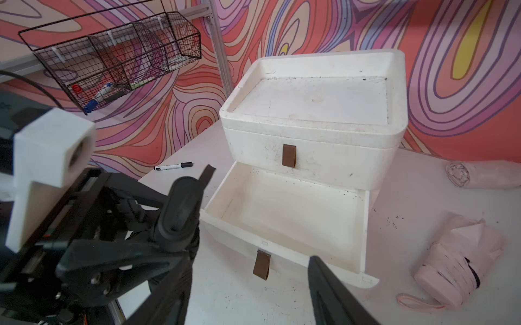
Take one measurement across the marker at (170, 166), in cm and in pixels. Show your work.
True size ≈ 14.4 cm
Edge pixels: (153, 168), (192, 164)
Size in the image = √((192 - 153)² + (168 - 164)²) = 39 px
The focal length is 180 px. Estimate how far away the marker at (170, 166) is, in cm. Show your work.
Depth = focal length · true size / size in the image = 180 · 14.4 / 39 = 66.5 cm
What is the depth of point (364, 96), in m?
0.295
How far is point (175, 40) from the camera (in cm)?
60.8
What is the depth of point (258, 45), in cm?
69.4
